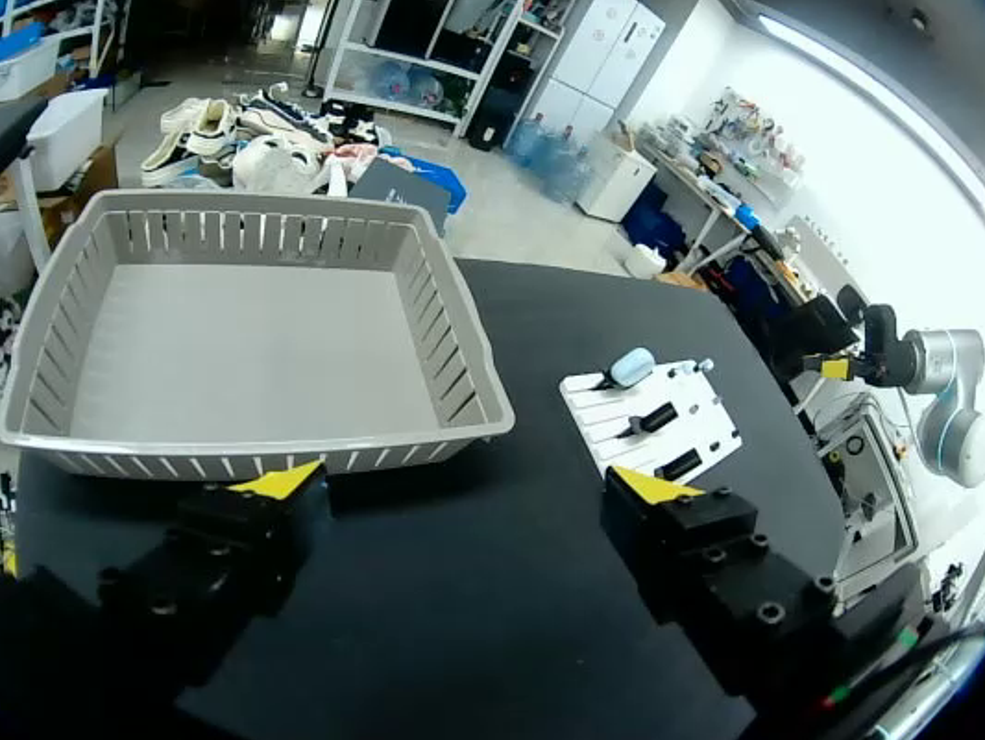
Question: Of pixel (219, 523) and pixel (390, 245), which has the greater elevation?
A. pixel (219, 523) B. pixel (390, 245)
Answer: A

